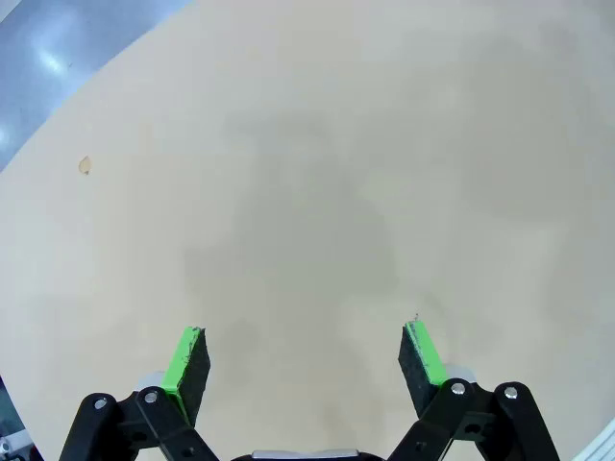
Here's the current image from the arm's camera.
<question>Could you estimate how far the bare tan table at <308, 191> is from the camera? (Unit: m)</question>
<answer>0.263m</answer>
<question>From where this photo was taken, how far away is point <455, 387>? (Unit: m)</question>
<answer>0.095m</answer>
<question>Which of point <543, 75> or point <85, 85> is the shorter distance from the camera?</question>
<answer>point <543, 75></answer>
